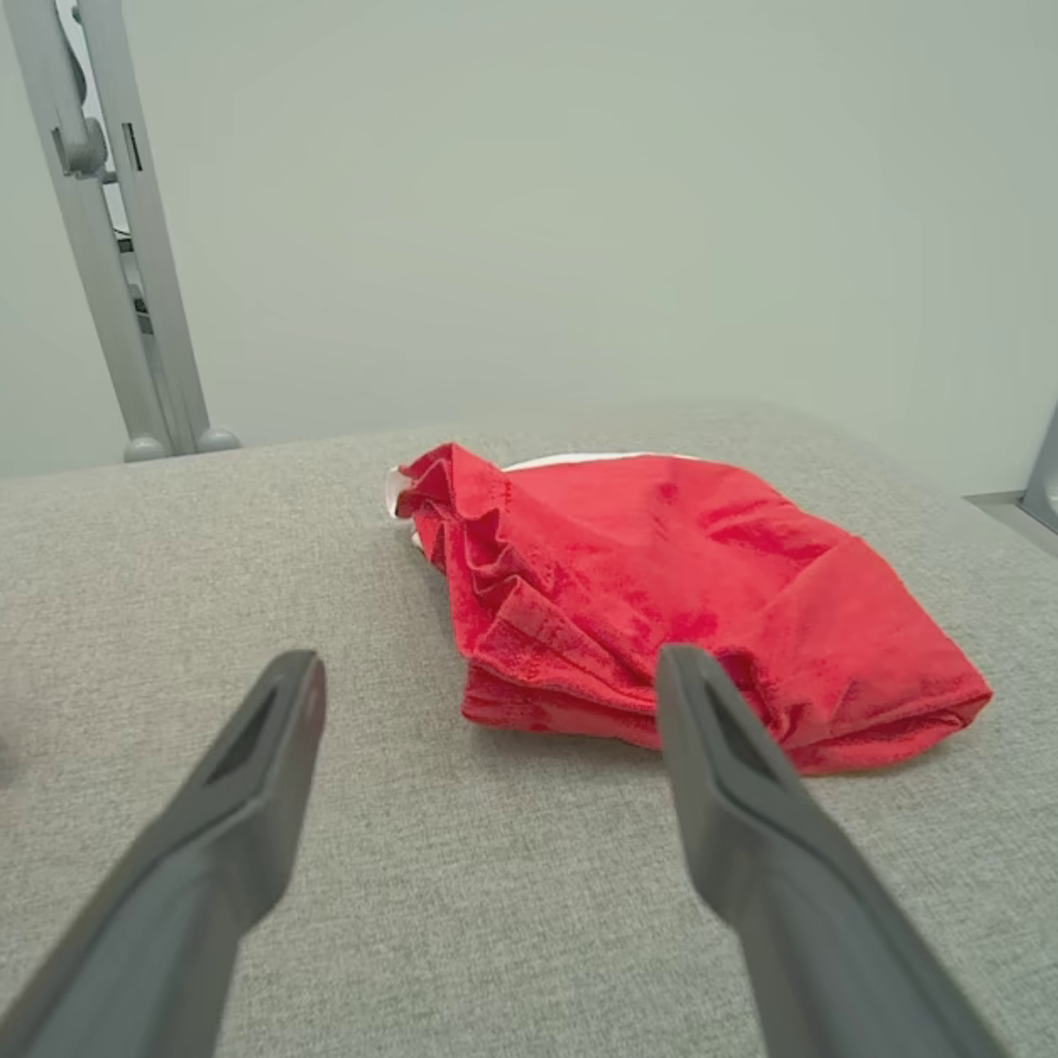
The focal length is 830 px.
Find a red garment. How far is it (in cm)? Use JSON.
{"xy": [621, 555], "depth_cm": 25.5}
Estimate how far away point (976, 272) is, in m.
0.870
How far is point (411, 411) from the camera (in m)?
0.841
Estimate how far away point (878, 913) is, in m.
0.069
